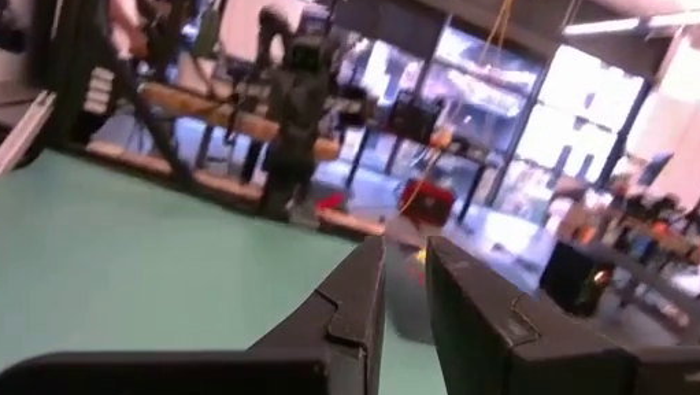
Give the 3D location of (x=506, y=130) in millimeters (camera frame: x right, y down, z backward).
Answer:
(1680, -714, -4667)

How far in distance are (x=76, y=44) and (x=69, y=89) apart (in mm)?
68

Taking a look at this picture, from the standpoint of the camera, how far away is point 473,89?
4.546 metres

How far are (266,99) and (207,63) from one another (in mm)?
1414

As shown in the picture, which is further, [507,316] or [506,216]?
[506,216]

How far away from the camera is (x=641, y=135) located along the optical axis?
4.162 meters

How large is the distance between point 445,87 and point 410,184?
3.985ft

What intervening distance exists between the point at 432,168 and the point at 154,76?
9.308 feet

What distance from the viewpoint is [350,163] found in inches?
161.83

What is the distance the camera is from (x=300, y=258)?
68.5 cm

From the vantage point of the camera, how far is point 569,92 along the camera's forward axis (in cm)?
456.3

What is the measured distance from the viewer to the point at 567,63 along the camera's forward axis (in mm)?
4482

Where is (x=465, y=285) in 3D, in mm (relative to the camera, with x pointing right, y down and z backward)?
(21, 16, -80)

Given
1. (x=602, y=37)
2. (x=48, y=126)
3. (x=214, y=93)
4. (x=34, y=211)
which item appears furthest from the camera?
(x=602, y=37)

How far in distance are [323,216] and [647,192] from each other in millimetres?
3678

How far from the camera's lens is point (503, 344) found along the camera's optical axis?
0.063 metres

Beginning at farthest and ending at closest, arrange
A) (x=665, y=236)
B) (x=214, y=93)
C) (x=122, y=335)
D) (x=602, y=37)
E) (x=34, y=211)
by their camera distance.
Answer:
(x=602, y=37) → (x=665, y=236) → (x=214, y=93) → (x=34, y=211) → (x=122, y=335)

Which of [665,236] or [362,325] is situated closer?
[362,325]

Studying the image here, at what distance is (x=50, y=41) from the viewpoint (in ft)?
2.158

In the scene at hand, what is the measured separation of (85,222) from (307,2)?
13.501 feet

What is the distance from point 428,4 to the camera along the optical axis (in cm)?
430.1

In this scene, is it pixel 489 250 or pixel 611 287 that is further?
pixel 489 250

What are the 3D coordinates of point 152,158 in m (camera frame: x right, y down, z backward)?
(-0.380, -0.076, -0.877)
